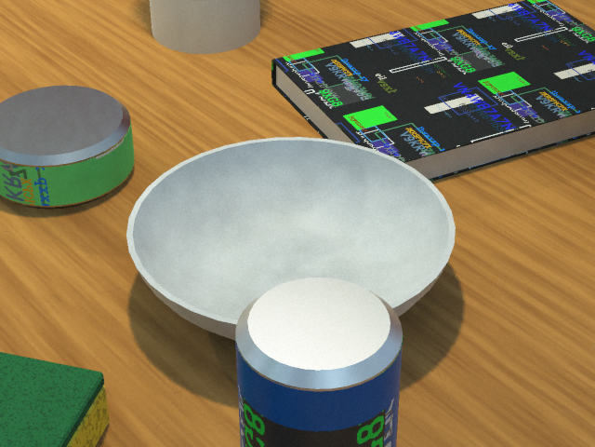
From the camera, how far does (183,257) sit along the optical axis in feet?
2.00

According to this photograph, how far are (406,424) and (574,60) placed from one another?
1.073 ft

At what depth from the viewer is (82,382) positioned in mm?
508

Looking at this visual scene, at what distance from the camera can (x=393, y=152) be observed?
2.213 ft

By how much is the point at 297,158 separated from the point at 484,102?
0.447 ft

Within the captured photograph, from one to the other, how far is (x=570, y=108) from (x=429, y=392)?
245 mm

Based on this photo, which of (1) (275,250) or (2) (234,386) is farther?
(1) (275,250)

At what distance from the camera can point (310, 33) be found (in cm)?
83.6

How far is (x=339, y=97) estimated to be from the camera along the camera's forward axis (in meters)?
0.72

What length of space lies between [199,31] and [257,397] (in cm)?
47.0

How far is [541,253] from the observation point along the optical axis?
2.061 feet

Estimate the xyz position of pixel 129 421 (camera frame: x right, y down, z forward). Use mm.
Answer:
(-74, 87, 530)

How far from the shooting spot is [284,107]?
2.471ft

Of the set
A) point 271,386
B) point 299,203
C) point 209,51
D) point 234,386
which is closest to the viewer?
point 271,386

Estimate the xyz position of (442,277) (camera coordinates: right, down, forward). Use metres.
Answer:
(0.074, 0.028, 0.612)

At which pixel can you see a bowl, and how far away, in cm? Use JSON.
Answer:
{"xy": [286, 226], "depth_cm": 64.1}

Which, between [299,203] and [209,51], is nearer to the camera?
[299,203]

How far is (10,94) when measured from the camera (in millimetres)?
769
